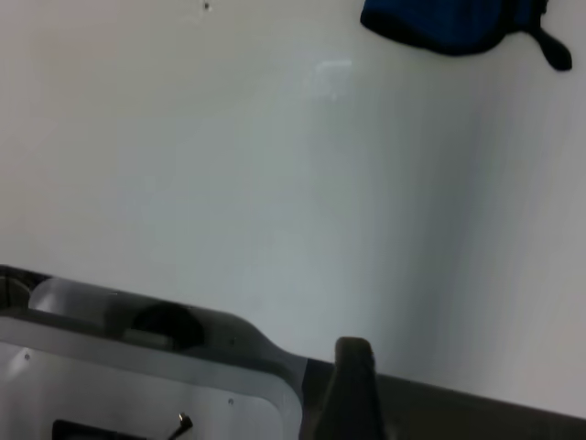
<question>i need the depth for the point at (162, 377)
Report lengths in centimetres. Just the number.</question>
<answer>79.6</answer>
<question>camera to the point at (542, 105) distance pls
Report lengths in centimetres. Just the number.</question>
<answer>40.9</answer>
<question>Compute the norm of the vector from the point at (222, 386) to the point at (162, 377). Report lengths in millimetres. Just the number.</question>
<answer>87</answer>
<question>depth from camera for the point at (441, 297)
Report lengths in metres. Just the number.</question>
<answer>0.450</answer>
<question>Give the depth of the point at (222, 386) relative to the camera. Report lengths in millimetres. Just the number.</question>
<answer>797</answer>
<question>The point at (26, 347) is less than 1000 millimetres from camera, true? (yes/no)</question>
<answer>Yes.</answer>
